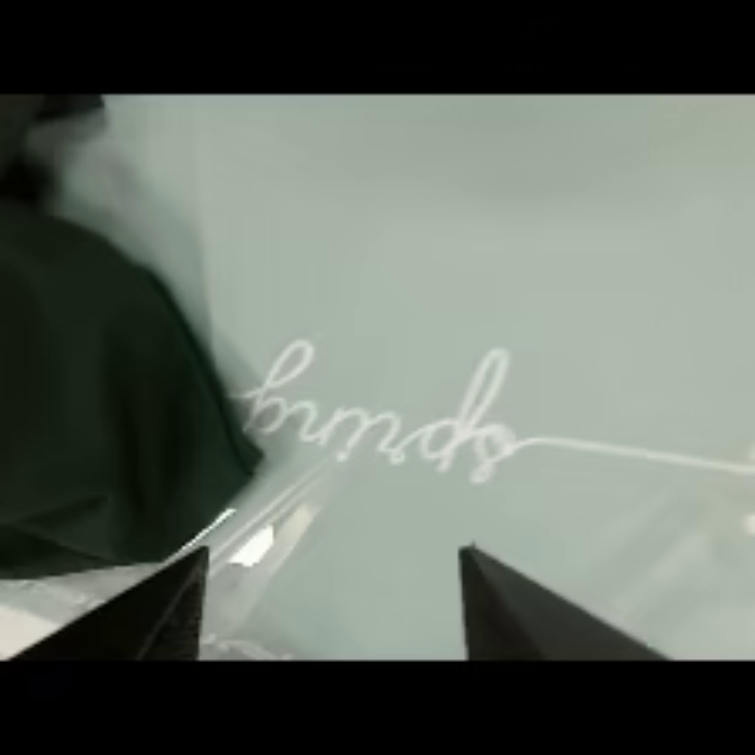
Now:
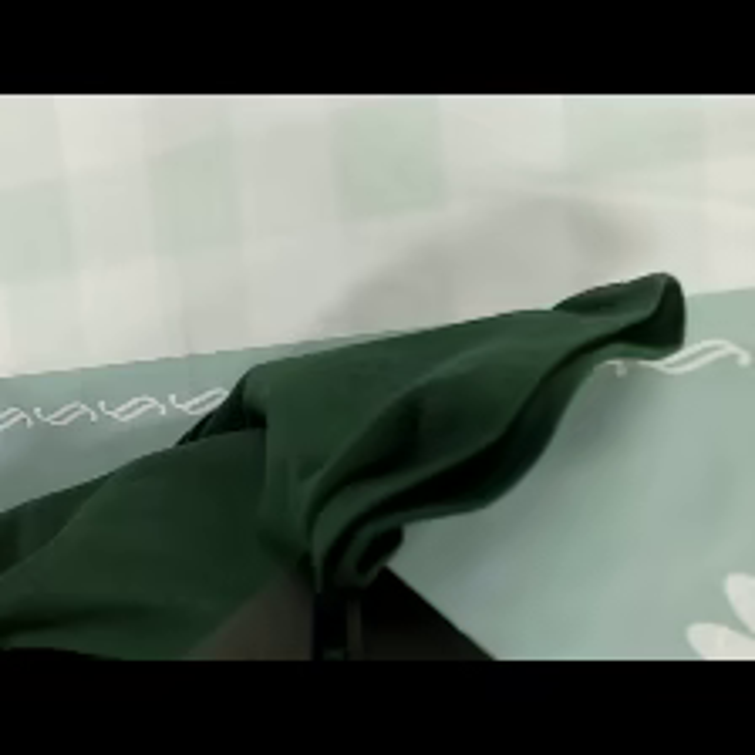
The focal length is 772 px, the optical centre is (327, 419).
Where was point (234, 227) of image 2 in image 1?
out of view
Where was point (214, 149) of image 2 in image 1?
out of view
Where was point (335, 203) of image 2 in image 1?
out of view
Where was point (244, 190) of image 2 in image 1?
out of view
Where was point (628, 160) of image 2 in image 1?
out of view
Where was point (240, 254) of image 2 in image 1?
out of view
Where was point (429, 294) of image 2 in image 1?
out of view
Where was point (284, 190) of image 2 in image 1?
out of view
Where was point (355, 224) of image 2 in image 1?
out of view
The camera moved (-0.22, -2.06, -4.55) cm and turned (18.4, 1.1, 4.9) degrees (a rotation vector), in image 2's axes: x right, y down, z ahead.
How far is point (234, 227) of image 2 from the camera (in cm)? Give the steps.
Match in image 1: out of view, so can't triangulate
Depth by eye ≈ 29.5 cm
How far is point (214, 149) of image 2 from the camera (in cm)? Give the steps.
Match in image 1: out of view, so can't triangulate
Depth by eye ≈ 29.4 cm
